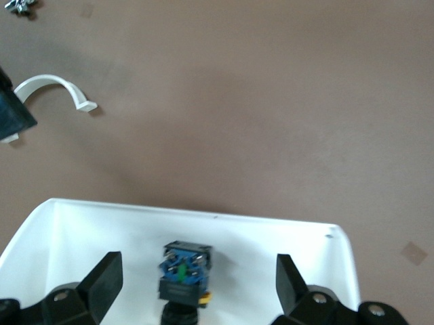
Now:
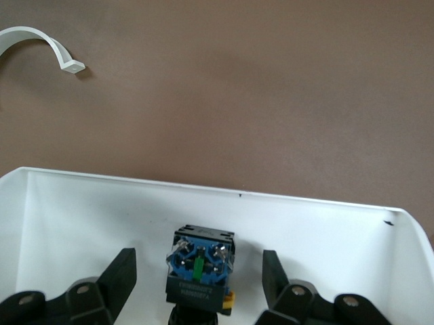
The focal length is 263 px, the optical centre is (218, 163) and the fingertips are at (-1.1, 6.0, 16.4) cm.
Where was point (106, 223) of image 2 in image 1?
[113, 242]
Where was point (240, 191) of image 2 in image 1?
[215, 214]
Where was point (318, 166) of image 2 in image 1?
[300, 187]
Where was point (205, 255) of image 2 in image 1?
[187, 263]
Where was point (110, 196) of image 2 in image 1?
[116, 219]
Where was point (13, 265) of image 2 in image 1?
[43, 273]
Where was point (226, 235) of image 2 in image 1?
[204, 247]
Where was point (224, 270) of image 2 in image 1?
[201, 274]
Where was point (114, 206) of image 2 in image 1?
[120, 227]
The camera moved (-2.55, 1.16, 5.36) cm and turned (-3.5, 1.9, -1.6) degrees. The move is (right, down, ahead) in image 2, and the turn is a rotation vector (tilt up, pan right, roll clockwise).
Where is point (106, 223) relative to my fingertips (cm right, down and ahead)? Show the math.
Same point in image 1: (113, 242)
Lens distortion: small
With the camera's turn undone = (113, 242) rotated by (3.5, -1.9, 1.6) degrees = (103, 223)
Disparity in x = 103 - 106 = -3 px, too small to triangulate
Depth by eye ≈ 18.5 cm
Right of the camera = (x - centre x) · depth / focal length = (106 - 218) · 18.5 / 263 = -7.9 cm
Down from the camera = (y - centre y) · depth / focal length = (223 - 163) · 18.5 / 263 = 4.2 cm
Offset = (right, down, depth) - fingertips = (-7.9, 4.2, 18.5) - (-1.1, 6.0, 16.4) = (-6.8, -1.8, 2.1) cm
Between the fingers? no
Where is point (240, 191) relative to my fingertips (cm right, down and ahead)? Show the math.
Same point in image 1: (215, 214)
Lens distortion: small
With the camera's turn undone = (215, 214) rotated by (3.5, -1.9, 1.6) degrees = (205, 197)
Disparity in x = 205 - 240 = -35 px
Pixels from centre = 205 - 218 = -13 px
Depth = (focal length · move right - pixels from centre · move ahead) / disparity = (263 · (-2.55) - (-13) · 5.36) / (-35) = (-670.65 - (-69.68)) / (-35) = -600.97 / (-35) = 17.2 cm
Right of the camera = (x - centre x) · depth / focal length = (240 - 218) · 17.2 / 263 = 1.4 cm
Down from the camera = (y - centre y) · depth / focal length = (191 - 163) · 17.2 / 263 = 1.8 cm
Offset = (right, down, depth) - fingertips = (1.4, 1.8, 17.2) - (-1.1, 6.0, 16.4) = (2.5, -4.2, 0.8) cm
Between the fingers? no
